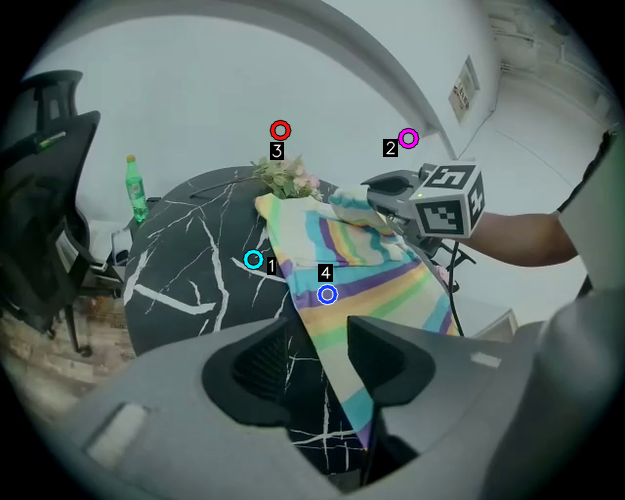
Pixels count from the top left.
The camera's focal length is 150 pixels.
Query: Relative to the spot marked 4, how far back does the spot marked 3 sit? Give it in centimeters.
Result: 43.6
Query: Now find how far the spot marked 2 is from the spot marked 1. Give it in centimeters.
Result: 143.3
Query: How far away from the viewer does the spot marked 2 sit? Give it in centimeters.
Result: 93.1
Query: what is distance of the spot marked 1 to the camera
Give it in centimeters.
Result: 20.1
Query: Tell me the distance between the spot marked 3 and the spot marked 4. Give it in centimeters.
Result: 81.3
